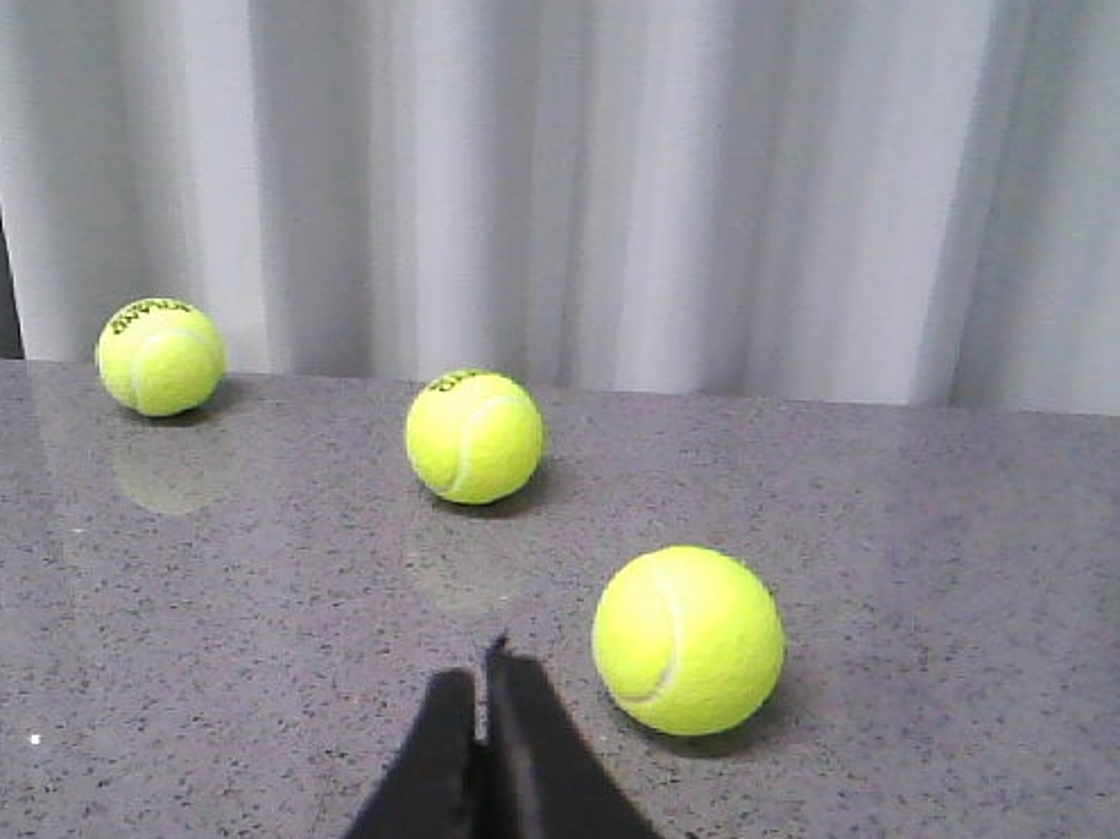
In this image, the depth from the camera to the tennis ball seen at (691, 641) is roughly 37.2 centimetres.
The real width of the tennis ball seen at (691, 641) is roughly 6.7 centimetres.
